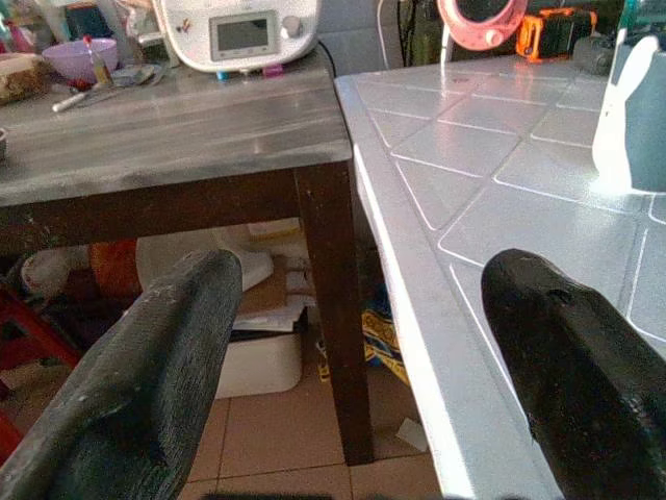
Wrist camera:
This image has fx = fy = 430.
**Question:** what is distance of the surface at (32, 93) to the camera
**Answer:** 31.4 inches

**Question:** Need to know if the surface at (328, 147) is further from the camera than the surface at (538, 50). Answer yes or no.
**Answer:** No

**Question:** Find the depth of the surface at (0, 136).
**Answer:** 19.6 inches

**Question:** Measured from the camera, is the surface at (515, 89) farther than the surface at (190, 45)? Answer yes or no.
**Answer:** No

